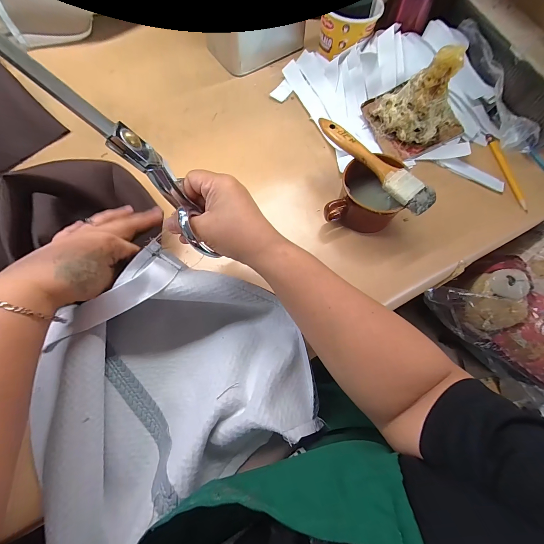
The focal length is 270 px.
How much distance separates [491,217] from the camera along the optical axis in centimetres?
38.0

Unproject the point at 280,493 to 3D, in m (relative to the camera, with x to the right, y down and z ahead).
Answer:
(0.006, 0.157, 0.193)

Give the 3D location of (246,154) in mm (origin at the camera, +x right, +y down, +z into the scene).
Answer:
(-40, -181, 420)

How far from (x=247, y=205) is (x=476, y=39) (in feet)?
1.619

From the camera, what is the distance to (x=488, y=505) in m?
0.142

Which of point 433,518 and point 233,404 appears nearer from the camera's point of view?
point 433,518

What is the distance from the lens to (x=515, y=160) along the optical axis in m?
0.421

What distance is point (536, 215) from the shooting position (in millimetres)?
408

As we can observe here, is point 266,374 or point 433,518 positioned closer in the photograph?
point 433,518

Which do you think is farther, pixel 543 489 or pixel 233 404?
pixel 233 404

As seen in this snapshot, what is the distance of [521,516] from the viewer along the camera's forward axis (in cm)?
13.3

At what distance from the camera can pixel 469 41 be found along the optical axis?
1.429 feet

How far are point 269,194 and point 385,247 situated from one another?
18.1cm

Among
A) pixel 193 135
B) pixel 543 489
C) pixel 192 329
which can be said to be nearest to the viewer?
pixel 543 489

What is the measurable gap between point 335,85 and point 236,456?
53.6 centimetres

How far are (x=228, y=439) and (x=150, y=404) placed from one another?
10.2 centimetres

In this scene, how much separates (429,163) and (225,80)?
360 mm

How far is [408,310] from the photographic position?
635 mm

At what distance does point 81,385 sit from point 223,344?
135mm

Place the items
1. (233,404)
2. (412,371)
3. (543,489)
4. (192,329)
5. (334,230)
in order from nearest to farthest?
(543,489)
(412,371)
(233,404)
(192,329)
(334,230)

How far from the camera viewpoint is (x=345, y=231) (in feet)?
1.244

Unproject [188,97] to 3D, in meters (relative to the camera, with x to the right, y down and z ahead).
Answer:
(-0.138, -0.288, 0.450)

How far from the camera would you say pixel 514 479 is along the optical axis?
0.147 meters
